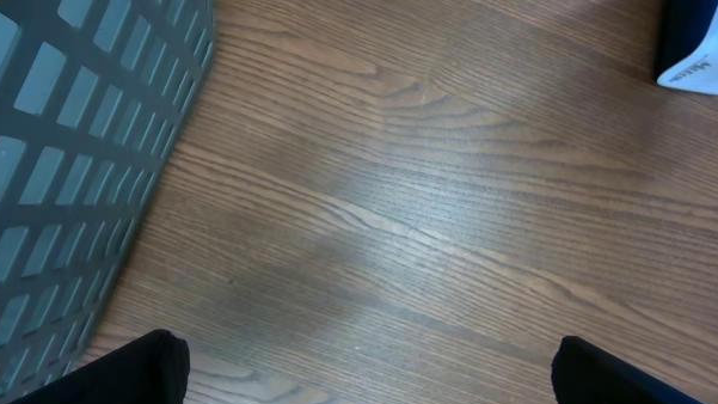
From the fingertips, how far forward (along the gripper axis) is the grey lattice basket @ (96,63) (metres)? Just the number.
0.108

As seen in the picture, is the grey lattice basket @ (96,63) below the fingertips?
no

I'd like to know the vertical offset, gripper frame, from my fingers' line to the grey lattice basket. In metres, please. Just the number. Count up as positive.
+0.058

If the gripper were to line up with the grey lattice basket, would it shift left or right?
left

